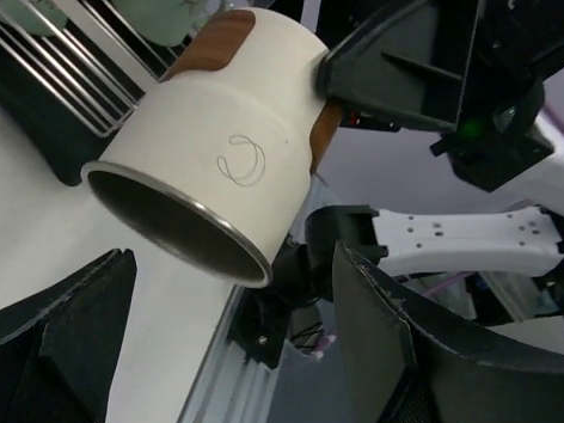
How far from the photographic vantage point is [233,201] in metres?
0.152

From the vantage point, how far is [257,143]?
159 mm

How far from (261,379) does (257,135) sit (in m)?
0.387

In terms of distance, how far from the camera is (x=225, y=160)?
15.3cm

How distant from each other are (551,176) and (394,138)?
1.260ft

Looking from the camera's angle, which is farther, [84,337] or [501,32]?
[501,32]

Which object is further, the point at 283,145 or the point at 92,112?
the point at 92,112

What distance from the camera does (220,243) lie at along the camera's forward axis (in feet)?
0.628

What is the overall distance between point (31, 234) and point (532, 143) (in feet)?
1.260

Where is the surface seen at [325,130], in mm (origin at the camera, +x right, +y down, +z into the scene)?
(17, -32, 185)

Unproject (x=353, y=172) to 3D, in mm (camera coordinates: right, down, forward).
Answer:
(120, -66, 803)

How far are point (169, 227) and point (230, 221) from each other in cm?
5.3

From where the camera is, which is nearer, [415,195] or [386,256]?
[386,256]

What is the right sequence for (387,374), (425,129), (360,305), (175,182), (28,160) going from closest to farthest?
(387,374) → (360,305) → (175,182) → (425,129) → (28,160)

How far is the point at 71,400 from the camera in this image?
0.101 metres

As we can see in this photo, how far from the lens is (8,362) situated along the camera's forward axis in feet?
0.244

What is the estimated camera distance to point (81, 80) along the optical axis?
407 millimetres

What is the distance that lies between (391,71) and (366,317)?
11.9 centimetres

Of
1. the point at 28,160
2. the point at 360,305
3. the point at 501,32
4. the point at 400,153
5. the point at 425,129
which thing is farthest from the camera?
the point at 400,153

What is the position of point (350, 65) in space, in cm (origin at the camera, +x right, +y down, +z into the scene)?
(2.6, -5.5, 17.7)

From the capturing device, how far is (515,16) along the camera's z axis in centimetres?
26.6

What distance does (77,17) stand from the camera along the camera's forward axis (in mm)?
310
